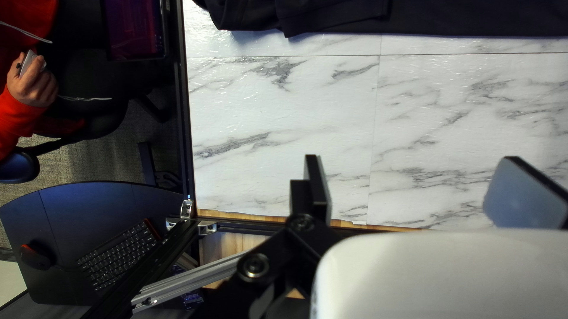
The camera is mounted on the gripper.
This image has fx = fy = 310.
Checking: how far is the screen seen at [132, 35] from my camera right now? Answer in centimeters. 55.2
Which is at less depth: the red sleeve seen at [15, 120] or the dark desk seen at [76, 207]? red sleeve
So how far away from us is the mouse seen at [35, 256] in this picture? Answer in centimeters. 92.1
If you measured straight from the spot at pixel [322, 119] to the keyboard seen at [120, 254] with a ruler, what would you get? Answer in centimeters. 69.7
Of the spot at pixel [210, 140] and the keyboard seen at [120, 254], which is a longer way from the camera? keyboard seen at [120, 254]
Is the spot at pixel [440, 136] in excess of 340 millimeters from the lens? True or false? true
